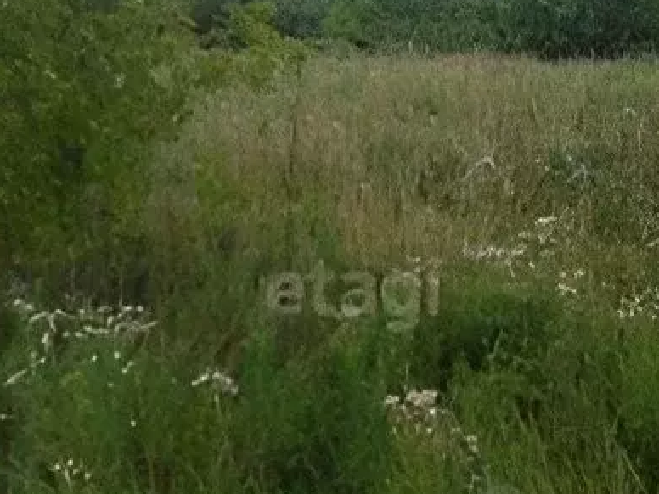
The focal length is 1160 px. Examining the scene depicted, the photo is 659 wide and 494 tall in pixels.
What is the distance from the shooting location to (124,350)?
3804mm

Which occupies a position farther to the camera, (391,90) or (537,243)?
(391,90)

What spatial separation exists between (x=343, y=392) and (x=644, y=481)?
890 mm

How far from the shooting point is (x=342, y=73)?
11397 millimetres

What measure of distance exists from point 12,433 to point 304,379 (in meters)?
0.93

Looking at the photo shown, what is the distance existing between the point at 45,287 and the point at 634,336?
2305 mm

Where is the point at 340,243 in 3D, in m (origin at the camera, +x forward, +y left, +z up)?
(5.47, -0.05, 0.02)

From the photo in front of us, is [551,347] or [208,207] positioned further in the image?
[208,207]

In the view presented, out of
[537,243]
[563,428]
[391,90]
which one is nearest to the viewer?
[563,428]

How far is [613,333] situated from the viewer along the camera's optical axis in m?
4.11

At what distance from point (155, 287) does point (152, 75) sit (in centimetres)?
88

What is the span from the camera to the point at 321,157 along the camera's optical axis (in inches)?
280

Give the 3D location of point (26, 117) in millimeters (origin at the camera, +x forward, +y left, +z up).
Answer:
(4633, 1193, 507)

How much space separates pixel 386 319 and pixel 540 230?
7.58ft

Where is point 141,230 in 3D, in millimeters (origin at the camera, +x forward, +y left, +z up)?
(5018, 804, 72)

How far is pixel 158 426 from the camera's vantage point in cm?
330

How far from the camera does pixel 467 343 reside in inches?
170

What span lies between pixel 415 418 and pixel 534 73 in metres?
8.03

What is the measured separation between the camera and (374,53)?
616 inches

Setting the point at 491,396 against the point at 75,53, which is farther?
the point at 75,53

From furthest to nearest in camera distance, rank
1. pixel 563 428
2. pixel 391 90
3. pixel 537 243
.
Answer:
pixel 391 90 > pixel 537 243 > pixel 563 428

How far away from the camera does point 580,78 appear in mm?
10405

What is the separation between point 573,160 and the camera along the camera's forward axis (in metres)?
7.36
